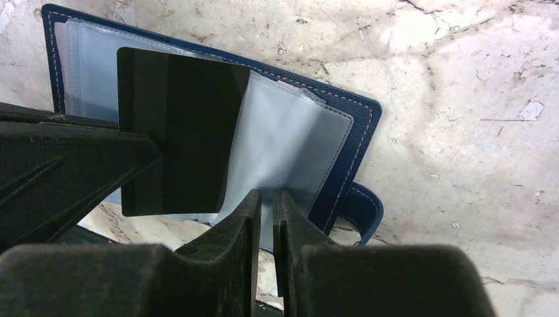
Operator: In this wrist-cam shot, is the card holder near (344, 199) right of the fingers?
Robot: Yes
